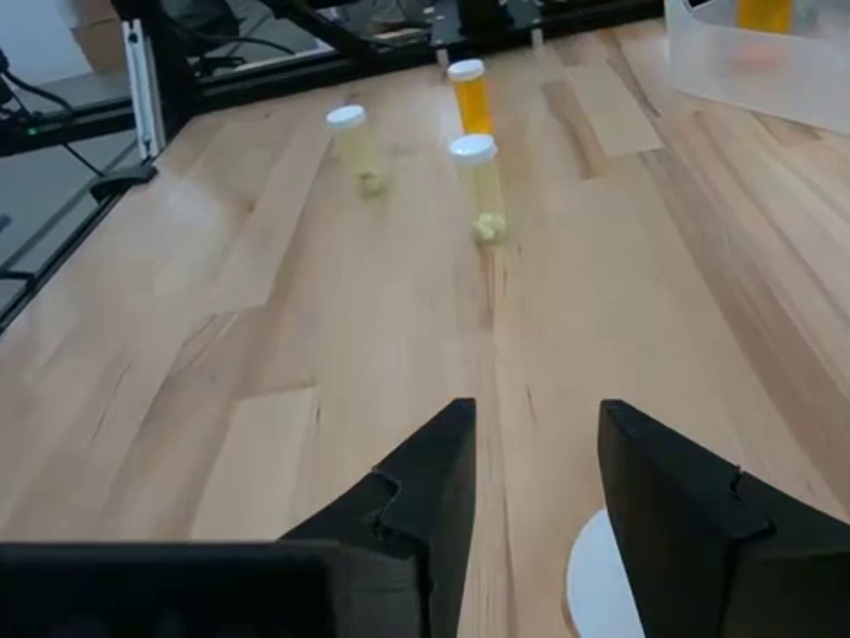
Assuming the gripper stays put, which way should the ribbed white cap near (346,116) be moved to align with it? Answer left or right. -> right
Please indicate whether the gripper jaws are to the right or left of the bottle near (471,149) in the image. -> right
